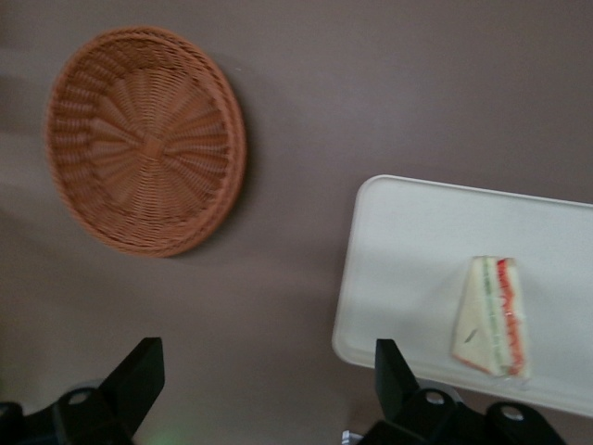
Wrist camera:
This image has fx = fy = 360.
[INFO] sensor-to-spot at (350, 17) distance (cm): 44
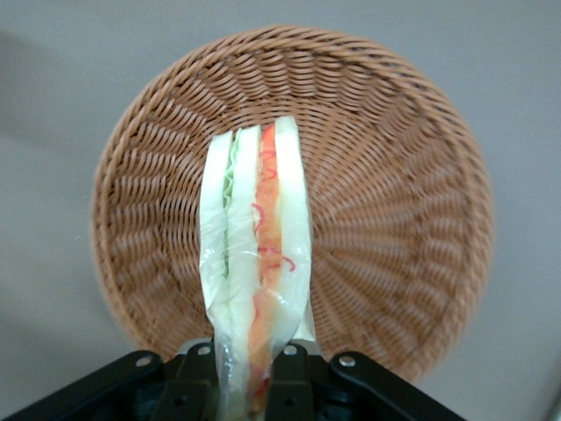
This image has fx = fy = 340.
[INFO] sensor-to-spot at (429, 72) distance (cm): 28
